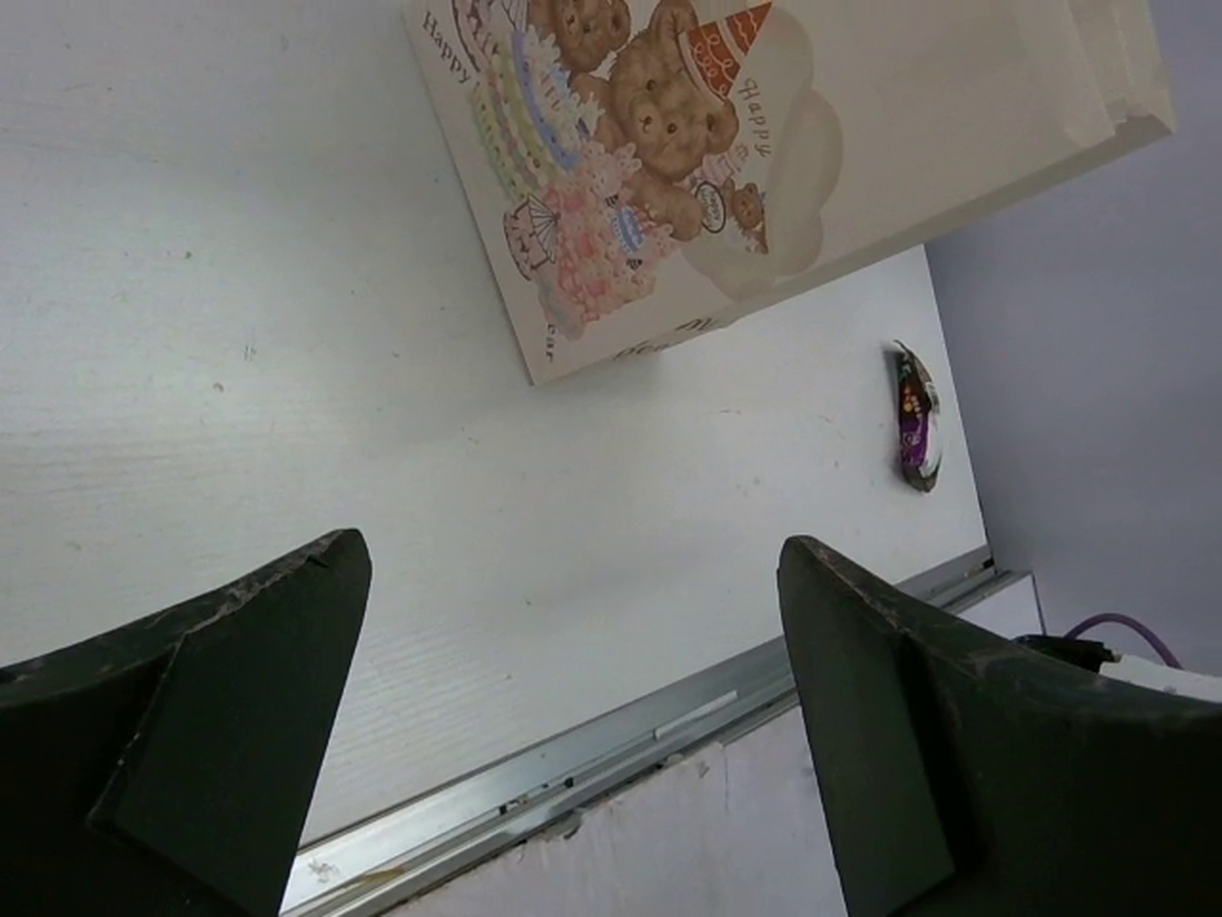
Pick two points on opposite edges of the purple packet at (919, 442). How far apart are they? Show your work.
Physical size ≈ 11.7 cm
Edges: (915, 355), (922, 492)
Size in the image = √((922 - 915)² + (492 - 355)²) = 137 px
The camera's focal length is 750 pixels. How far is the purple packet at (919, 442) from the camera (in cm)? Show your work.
Distance = focal length · physical size / size in the image = 750 · 11.7 / 137 = 64.1 cm
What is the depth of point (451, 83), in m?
0.376
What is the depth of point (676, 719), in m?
0.441
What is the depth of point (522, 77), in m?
0.331
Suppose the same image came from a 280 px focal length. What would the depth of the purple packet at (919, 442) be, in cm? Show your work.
Distance = focal length · physical size / size in the image = 280 · 11.7 / 137 = 23.9 cm
